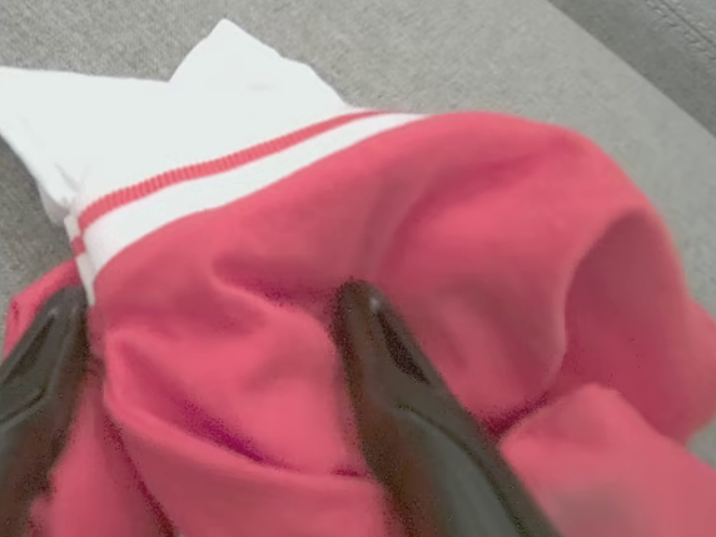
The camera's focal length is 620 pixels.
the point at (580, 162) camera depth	10.5 cm.
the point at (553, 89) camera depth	20.9 cm.
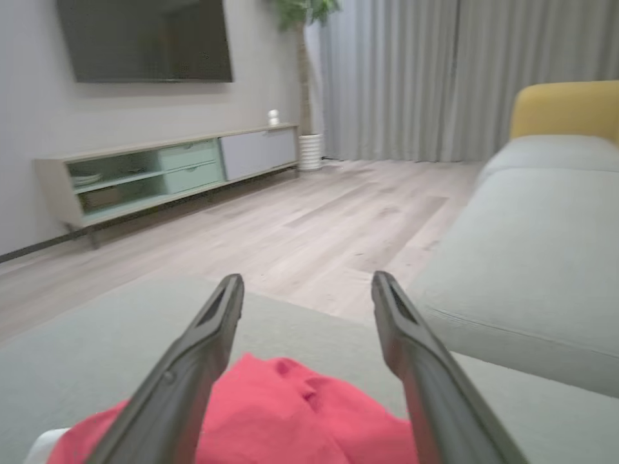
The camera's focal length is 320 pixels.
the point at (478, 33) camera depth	291.5 cm.
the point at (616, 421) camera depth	24.3 cm.
